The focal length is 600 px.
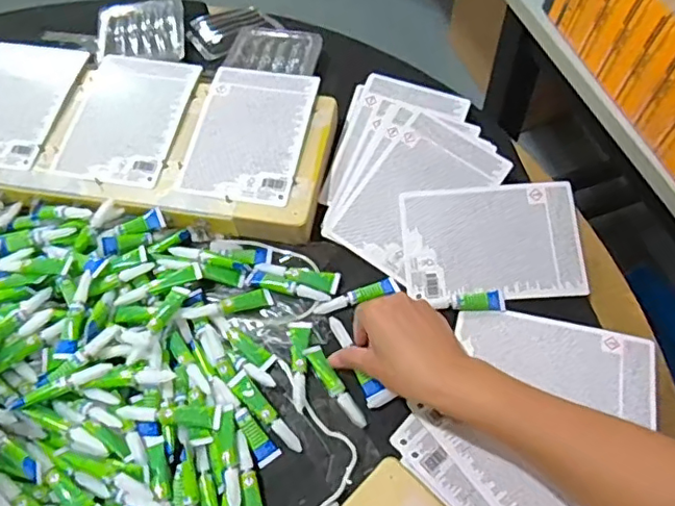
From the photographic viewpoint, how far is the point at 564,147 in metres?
1.547

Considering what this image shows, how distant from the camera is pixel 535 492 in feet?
1.493

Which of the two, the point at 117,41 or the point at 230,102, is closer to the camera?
the point at 230,102

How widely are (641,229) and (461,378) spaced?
3.404 feet

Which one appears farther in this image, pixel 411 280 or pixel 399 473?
pixel 411 280

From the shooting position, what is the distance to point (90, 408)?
0.494 m

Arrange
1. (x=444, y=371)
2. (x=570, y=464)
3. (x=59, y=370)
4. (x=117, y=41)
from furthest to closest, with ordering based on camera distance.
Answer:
(x=117, y=41), (x=59, y=370), (x=444, y=371), (x=570, y=464)

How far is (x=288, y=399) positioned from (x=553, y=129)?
1.271m

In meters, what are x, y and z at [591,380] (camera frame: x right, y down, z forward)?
(0.215, 0.108, 0.506)

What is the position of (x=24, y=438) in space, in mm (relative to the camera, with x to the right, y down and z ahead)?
(-250, 149, 477)

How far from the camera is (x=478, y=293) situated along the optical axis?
1.829 ft

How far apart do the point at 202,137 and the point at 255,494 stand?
0.349m

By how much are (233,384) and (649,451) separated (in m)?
0.316

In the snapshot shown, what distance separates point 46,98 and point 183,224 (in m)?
0.222

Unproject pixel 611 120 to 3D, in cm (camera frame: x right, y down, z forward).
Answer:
(30.8, -14.9, 66.9)

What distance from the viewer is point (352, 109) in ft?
2.172

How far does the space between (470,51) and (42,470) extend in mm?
1621

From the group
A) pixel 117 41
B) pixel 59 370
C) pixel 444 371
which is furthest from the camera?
pixel 117 41

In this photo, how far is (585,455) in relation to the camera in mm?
376

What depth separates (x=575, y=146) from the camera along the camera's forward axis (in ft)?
4.950

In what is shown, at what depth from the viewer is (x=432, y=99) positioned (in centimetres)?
64.2

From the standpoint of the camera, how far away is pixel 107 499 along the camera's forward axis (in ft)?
1.506

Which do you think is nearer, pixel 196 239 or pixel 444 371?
pixel 444 371
